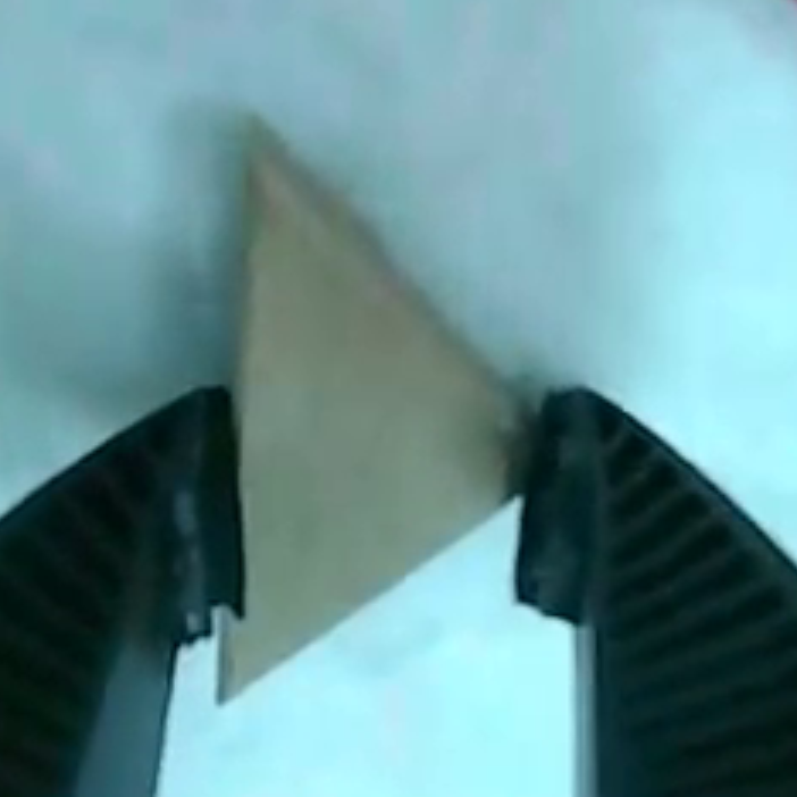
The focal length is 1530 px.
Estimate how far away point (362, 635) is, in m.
0.13
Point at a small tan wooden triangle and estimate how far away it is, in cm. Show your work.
Position in the image: (335, 417)
Opposite edges: (235, 413), (521, 424)
Size in the image = √((521 - 235)² + (424 - 413)²) = 286 px
Actual size ≈ 2.2 cm
Distance from the camera = focal length · actual size / size in the image = 1530 · 2.2 / 286 = 11.8 cm
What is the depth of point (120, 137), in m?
0.11
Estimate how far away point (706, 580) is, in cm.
10.3
